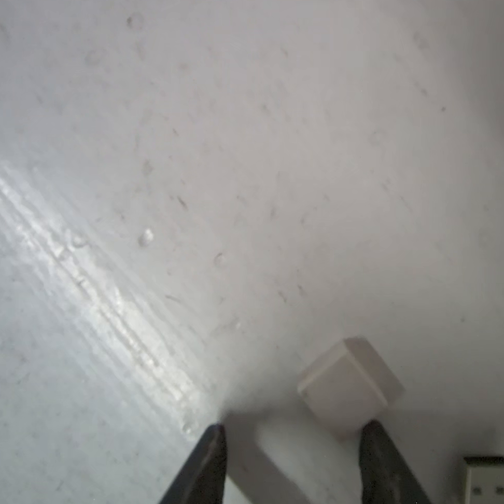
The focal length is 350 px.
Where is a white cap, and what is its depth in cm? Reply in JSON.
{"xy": [348, 388], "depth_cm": 9.2}
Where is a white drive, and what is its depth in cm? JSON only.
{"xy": [487, 480], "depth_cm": 9.3}
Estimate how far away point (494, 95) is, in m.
0.085
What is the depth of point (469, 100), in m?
0.085
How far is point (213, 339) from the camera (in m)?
0.093
